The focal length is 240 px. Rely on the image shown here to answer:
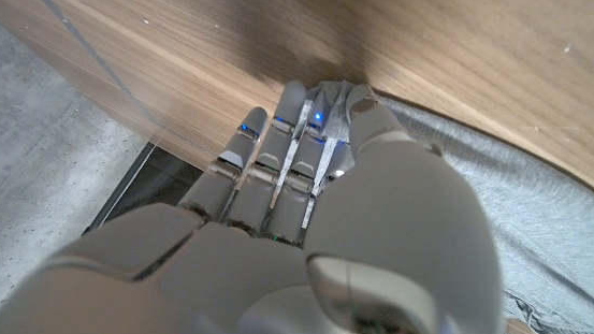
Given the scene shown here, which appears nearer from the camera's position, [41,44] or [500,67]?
[500,67]

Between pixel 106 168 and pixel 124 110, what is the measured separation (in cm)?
44.3

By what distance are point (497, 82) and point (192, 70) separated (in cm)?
18.6

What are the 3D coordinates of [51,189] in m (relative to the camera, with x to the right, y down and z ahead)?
(-0.583, 0.051, 0.567)

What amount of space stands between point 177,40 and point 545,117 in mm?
201

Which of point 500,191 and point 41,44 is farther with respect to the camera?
point 41,44

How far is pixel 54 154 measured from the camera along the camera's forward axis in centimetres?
54.1

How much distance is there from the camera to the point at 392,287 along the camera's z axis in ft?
0.14

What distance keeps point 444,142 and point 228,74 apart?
14.1 cm

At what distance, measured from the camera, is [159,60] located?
19.6 centimetres

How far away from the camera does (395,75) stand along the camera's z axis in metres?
0.11

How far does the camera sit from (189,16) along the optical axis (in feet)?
0.46

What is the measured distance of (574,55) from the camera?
7.8 centimetres

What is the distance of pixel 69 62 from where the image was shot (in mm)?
291

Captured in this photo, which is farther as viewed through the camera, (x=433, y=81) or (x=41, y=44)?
(x=41, y=44)

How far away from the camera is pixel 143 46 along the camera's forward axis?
0.19m

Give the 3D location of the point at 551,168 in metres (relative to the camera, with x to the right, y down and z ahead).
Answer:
(0.121, 0.001, 0.112)
